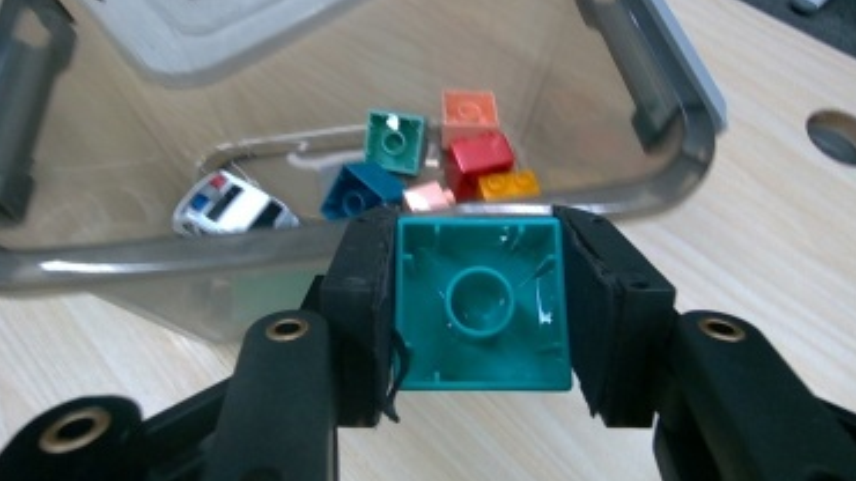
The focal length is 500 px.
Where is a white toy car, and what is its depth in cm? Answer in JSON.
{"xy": [225, 206], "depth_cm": 23.8}
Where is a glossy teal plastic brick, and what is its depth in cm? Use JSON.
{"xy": [482, 322], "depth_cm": 9.3}
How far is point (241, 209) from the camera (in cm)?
23.7
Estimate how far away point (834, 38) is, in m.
1.366
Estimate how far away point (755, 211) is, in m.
0.303
